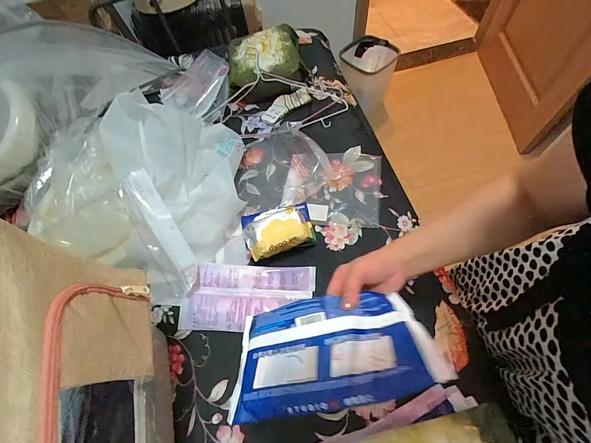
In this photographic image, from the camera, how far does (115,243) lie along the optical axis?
63.0 centimetres

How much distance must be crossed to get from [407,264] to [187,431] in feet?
1.580

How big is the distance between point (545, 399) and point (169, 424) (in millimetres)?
584

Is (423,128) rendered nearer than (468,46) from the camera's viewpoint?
Yes

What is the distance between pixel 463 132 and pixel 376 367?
1.746 m

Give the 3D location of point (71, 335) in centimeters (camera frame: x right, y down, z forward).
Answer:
(-18.4, 9.4, 24.6)

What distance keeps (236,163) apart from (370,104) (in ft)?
3.934

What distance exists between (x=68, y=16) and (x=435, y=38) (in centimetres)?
206.2

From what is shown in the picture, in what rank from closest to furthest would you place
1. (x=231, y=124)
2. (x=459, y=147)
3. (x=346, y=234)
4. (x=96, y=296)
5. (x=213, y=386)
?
1. (x=96, y=296)
2. (x=213, y=386)
3. (x=346, y=234)
4. (x=231, y=124)
5. (x=459, y=147)

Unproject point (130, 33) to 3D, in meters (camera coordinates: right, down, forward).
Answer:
(-0.602, -0.684, 1.086)

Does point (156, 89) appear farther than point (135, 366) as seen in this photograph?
Yes

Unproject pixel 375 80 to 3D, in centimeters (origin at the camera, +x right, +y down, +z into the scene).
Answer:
(39.8, -70.5, 149.6)

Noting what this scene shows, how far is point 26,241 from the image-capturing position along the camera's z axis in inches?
10.03

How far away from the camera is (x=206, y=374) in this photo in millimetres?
567

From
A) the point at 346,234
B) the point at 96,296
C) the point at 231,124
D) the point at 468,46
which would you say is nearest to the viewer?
the point at 96,296

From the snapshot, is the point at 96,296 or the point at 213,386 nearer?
the point at 96,296

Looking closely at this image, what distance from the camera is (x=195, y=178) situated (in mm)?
656

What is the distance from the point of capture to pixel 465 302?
667 mm

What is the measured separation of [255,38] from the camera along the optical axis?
0.859 metres

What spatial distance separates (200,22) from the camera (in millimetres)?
997

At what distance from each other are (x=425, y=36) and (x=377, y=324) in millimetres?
2282

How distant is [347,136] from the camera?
83.4 centimetres

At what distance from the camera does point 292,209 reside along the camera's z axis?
62.7cm
